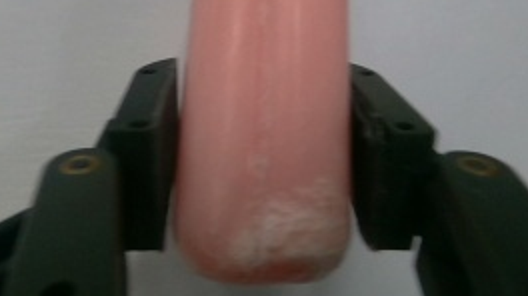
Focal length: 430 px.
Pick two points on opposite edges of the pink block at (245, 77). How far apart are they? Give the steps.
Physical span ≈ 3.3 cm
Endpoints: (187, 77), (347, 77)
Apparent span = 347 - 187 = 160 px
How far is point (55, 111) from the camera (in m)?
0.121
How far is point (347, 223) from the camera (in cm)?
8.0
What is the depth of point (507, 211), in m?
0.063
